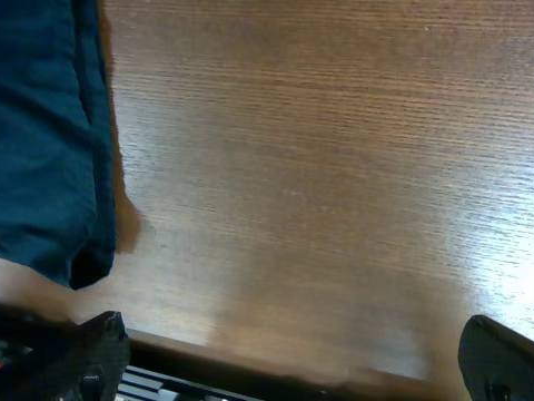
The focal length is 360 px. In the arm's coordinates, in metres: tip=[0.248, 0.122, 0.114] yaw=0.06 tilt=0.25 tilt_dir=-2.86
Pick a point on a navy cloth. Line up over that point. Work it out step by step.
Navy cloth: pixel (28, 201)
Spot straight below the gripper: (349, 160)
Gap right in the picture ≈ -0.241 m
Gap up in the picture ≈ -0.055 m
Picture right, in the arm's axes = (cos(yaw), sin(yaw)) = (cos(0.06), sin(0.06)) = (0.998, 0.060)
Picture up, in the arm's axes = (-sin(yaw), cos(yaw)) = (-0.060, 0.998)
Move = gap right * picture right + gap up * picture up = -0.241 * (0.998, 0.060) + (-0.055) * (-0.060, 0.998) = (-0.237, -0.069) m
New position = tip + move = (0.248, 0.122) + (-0.237, -0.069) = (0.011, 0.053) m
Length of the move = sqrt((-0.237)^2 + (-0.069)^2) = 0.247 m
Lined up to begin with (within 0.02 m)? 0.247 >= 0.02, so no
